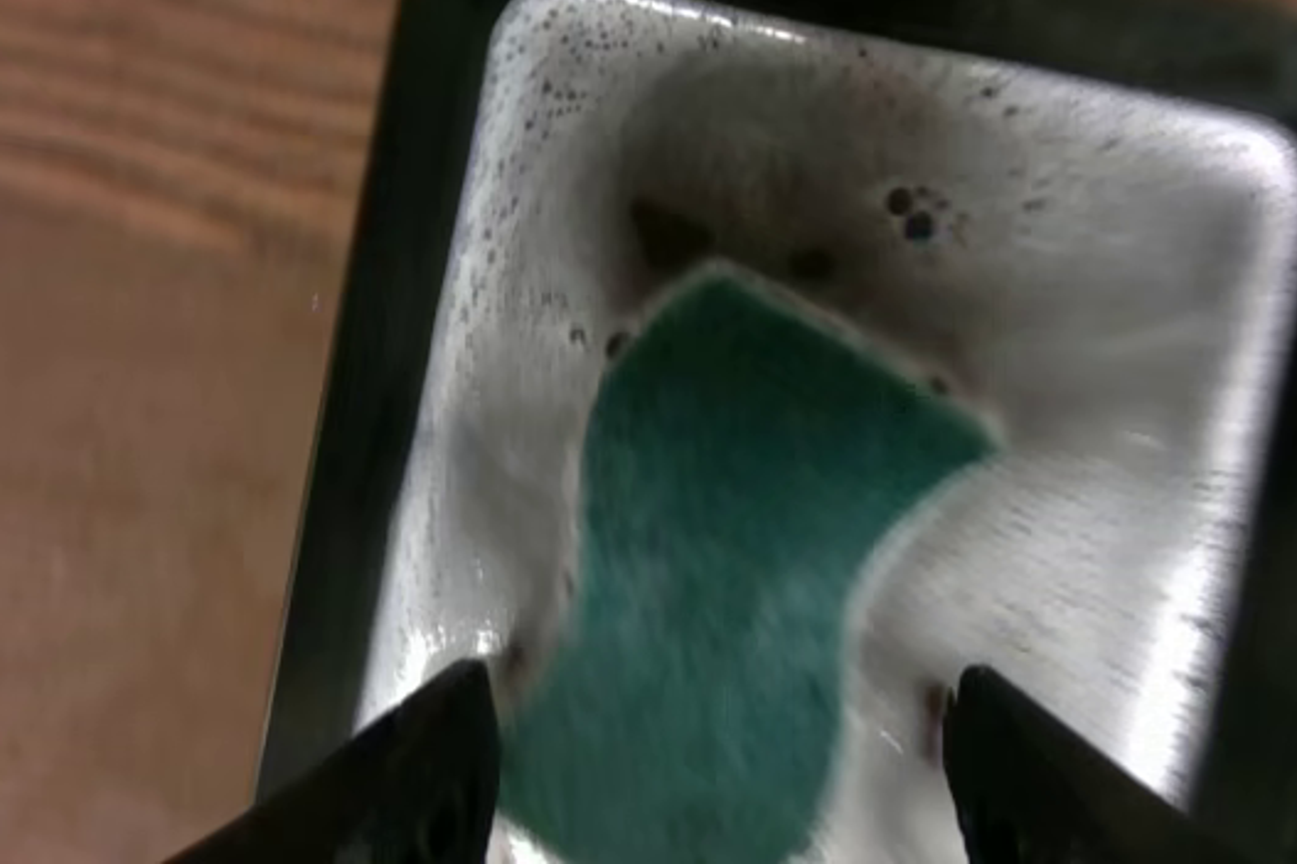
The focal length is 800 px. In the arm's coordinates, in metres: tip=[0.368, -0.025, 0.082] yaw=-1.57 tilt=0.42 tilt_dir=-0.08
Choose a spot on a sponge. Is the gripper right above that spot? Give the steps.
Sponge: pixel (769, 446)
Spot straight below the gripper: (706, 592)
Error right in the image ≈ 0.011 m
Error up in the image ≈ 0.027 m
Image right, in the arm's axes = (cos(yaw), sin(yaw)) = (cos(-1.57), sin(-1.57)) = (0.001, -1.000)
Image up, in the arm's axes = (-sin(yaw), cos(yaw)) = (1.000, 0.001)
Move = error right × image right + error up × image up = 0.011 × (0.001, -1.000) + 0.027 × (1.000, 0.001) = (0.027, -0.011) m
Goal = tip + move = (0.368, -0.025) + (0.027, -0.011) = (0.395, -0.036) m
Distance to move = √(0.027² + (-0.011)²) = 0.029 m
Lined up (within 0.02 m)? 0.029 ≥ 0.02, so no
